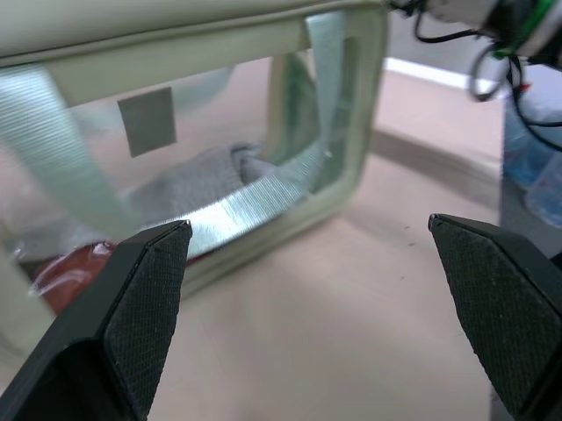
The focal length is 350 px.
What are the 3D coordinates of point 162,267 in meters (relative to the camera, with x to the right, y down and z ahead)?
(-0.028, 0.013, 0.081)

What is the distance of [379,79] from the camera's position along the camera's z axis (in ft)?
0.75

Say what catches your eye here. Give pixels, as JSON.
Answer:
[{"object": "window", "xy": [201, 166]}]

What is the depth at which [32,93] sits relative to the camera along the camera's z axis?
0.11 m

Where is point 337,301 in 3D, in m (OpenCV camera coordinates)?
(0.039, 0.062, 0.238)

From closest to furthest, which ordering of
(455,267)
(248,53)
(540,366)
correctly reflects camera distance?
(540,366) < (455,267) < (248,53)

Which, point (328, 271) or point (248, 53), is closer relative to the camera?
point (248, 53)

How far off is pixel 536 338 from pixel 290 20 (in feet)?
0.52

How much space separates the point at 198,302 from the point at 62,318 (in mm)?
174

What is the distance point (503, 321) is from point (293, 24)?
0.504ft

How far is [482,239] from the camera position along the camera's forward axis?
79 millimetres

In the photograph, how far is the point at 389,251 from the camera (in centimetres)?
28.0

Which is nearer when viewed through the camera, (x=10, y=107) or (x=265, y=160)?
(x=10, y=107)

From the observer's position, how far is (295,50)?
0.577 feet

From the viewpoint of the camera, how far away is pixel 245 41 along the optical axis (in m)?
0.15

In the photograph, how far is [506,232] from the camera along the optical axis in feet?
0.26

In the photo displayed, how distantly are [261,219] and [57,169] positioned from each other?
0.13 meters

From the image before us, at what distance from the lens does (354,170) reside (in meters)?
0.28
